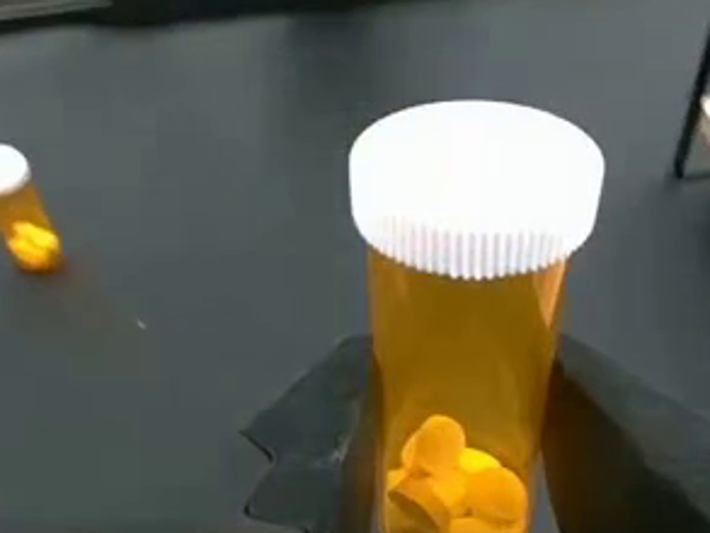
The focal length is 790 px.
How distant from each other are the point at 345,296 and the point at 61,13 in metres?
0.323

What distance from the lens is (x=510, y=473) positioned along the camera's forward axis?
0.100 metres

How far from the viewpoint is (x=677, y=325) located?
1.134ft

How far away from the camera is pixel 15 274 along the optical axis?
395 mm

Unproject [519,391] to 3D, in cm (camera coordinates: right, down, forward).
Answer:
(2.0, 1.5, 9.4)

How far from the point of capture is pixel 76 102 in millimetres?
487

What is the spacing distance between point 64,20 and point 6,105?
0.298ft

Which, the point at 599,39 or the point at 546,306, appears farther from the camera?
the point at 599,39

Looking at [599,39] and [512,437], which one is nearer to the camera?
[512,437]

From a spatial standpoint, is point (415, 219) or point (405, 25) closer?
point (415, 219)

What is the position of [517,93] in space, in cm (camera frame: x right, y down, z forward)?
(9.8, -10.4, 46.4)

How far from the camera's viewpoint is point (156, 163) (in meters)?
0.444

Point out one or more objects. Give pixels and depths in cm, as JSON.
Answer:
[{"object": "pill bottle", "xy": [464, 359], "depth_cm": 9.1}]

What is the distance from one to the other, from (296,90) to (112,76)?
0.124m

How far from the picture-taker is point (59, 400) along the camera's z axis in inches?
13.58

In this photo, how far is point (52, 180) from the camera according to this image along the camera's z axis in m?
0.440

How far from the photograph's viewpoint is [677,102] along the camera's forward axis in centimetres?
44.7

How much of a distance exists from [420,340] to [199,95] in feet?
1.386
